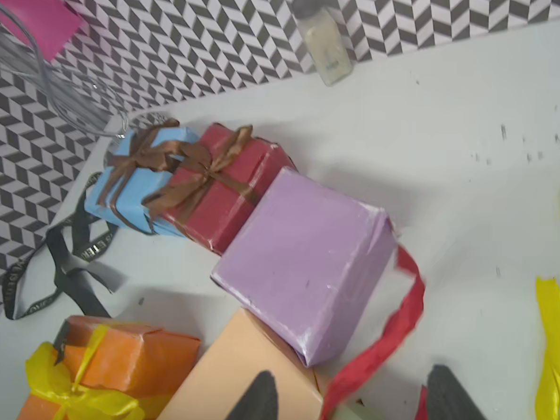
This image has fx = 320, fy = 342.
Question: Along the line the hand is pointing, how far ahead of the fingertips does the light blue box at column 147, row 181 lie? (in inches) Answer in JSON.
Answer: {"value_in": 12.5}

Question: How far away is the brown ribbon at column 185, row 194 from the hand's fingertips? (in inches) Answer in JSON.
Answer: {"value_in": 13.1}

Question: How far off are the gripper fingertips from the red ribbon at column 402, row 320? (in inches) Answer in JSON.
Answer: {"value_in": 9.2}

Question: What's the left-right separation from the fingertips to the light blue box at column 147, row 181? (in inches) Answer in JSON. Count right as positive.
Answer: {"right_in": -9.6}

